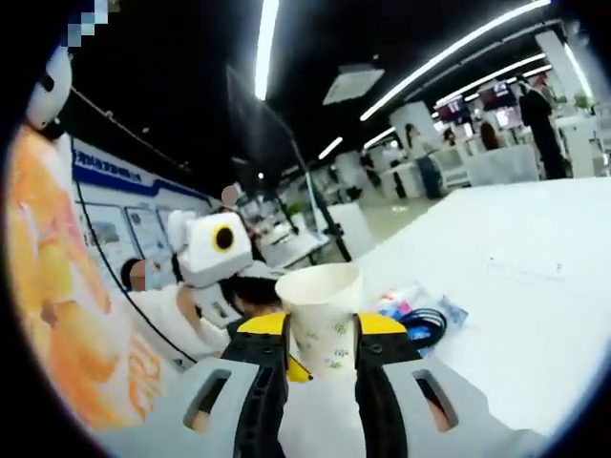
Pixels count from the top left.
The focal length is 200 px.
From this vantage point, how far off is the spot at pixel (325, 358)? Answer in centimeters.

11.3 centimeters.

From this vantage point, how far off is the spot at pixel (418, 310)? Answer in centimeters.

33.2 centimeters.

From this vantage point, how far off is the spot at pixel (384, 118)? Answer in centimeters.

453.4 centimeters.

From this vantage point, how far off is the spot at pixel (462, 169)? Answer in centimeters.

211.4 centimeters.

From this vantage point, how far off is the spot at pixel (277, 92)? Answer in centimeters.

256.8 centimeters.

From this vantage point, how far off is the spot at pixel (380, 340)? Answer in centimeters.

7.6 centimeters.

